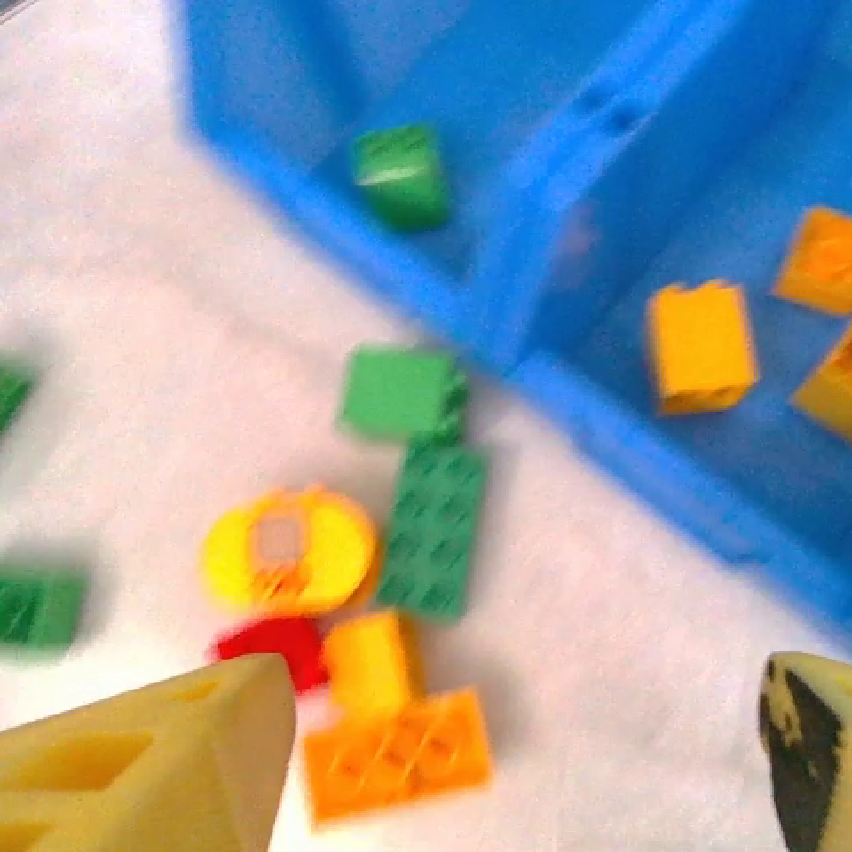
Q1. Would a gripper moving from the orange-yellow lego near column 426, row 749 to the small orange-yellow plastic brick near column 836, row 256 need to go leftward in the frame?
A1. No.

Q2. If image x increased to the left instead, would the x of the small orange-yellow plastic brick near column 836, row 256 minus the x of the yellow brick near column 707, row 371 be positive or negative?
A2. Negative.

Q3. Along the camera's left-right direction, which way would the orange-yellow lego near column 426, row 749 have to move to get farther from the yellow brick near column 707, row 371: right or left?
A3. Left.

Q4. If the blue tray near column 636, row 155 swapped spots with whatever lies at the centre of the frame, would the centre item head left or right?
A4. Right.

